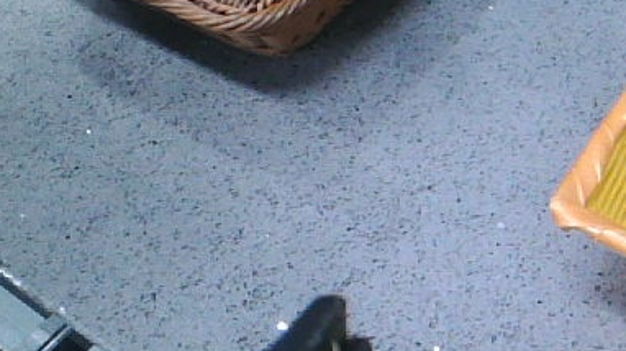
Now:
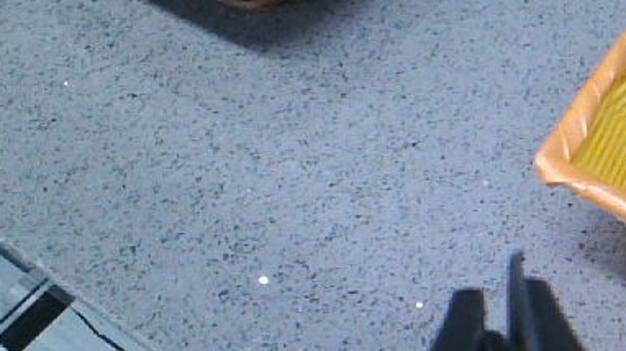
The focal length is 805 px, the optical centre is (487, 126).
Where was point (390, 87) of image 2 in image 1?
[406, 131]
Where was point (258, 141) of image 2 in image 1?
[276, 187]
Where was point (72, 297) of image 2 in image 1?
[93, 343]
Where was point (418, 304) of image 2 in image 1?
[435, 349]
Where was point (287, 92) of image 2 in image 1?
[304, 137]
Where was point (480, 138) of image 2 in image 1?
[496, 180]
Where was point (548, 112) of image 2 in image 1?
[562, 153]
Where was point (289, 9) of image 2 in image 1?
[306, 54]
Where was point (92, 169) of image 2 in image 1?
[114, 216]
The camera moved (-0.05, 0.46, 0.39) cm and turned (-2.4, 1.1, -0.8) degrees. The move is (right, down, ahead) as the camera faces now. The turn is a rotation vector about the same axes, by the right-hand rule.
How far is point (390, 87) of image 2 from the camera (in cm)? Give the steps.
Same point in image 1: (406, 131)
Lens distortion: small
With the camera's turn undone = (406, 131) rotated by (2.4, -1.1, 0.8) degrees = (390, 96)
Shift in y = 96 - 87 = 9 px, too small to triangulate
Depth by eye ≈ 44.3 cm
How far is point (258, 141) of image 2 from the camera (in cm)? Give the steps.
Same point in image 1: (276, 187)
Lens distortion: small
With the camera's turn undone = (276, 187) rotated by (2.4, -1.1, 0.8) degrees = (259, 150)
Shift in y = 150 - 141 = 9 px, too small to triangulate
Depth by eye ≈ 42.2 cm
